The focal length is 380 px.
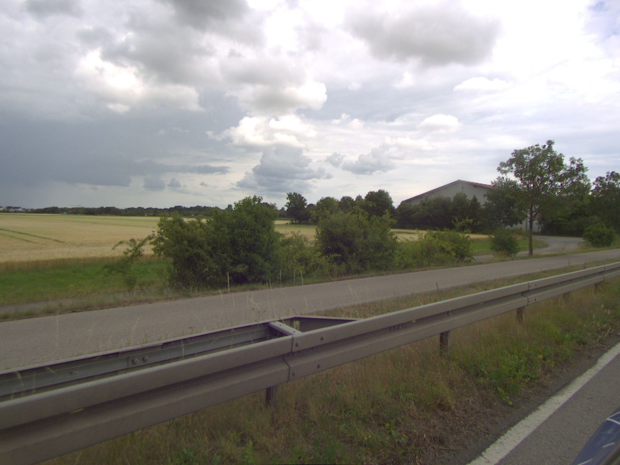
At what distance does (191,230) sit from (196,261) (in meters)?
0.79

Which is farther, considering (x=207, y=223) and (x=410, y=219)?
(x=410, y=219)

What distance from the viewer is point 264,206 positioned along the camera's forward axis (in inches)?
438

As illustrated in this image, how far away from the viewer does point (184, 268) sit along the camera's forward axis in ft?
33.4

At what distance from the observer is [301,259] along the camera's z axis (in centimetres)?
1180

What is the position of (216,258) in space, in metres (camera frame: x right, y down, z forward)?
(-2.40, 0.65, 9.90)

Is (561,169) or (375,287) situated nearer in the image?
(375,287)

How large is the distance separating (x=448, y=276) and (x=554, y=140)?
15807mm

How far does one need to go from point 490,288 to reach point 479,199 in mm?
58927

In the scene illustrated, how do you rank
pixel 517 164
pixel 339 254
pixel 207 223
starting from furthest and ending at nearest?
pixel 517 164 → pixel 339 254 → pixel 207 223

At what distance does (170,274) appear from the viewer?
969cm

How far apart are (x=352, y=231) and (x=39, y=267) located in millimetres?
14291

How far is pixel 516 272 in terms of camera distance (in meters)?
13.0

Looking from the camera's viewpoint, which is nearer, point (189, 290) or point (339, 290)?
point (339, 290)

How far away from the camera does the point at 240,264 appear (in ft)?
31.6

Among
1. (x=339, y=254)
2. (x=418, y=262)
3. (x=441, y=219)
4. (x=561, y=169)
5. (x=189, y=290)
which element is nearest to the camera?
(x=189, y=290)

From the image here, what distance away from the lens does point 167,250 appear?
30.3ft

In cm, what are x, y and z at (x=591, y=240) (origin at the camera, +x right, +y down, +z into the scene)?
(2563, 71, 3512)

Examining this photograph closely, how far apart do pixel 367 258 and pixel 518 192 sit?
15410 mm

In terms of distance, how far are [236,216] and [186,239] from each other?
153 cm

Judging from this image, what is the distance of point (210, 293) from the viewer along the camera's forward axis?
330 inches

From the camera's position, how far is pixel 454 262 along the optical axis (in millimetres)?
16980

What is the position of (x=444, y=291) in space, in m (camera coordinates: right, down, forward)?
(3.20, 1.36, 9.20)
